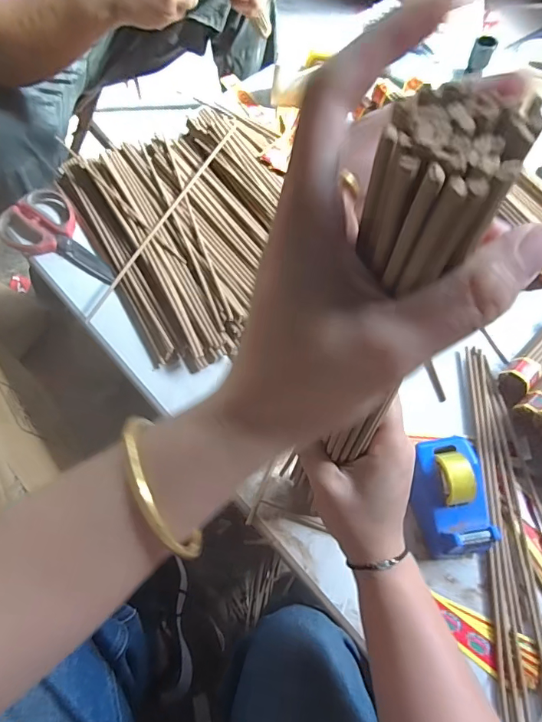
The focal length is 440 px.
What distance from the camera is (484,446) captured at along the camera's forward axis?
1.470 ft

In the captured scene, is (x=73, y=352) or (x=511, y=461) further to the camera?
(x=73, y=352)

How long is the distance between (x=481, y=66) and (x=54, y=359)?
0.908 m

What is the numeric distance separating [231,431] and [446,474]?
283 millimetres

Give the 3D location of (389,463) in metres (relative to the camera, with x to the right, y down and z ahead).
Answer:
(0.072, 0.066, 0.272)

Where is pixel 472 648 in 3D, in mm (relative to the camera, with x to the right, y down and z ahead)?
(171, 248, 363)

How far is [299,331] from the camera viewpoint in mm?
144

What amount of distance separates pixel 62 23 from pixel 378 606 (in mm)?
707

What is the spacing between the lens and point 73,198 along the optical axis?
60.3cm

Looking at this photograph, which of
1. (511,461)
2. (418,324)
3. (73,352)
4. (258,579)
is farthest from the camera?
(73,352)

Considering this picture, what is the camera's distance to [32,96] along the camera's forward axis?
69.8 centimetres

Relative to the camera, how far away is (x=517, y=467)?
435 millimetres

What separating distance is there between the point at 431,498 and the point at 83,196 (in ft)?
1.856

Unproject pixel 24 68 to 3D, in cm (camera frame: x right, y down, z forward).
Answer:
(-32.9, -38.2, 59.9)

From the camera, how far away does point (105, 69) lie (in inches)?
36.26

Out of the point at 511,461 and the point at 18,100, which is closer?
the point at 511,461

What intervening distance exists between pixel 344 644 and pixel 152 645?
40.5cm

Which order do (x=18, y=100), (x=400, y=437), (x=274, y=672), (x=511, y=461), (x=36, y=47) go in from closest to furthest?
(x=400, y=437)
(x=274, y=672)
(x=511, y=461)
(x=36, y=47)
(x=18, y=100)

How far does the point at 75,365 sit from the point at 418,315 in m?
0.911

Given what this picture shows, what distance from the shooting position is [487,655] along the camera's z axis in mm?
360

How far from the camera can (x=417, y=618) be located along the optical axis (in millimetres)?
267

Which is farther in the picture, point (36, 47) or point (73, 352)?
point (73, 352)

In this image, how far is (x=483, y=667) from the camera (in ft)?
1.169
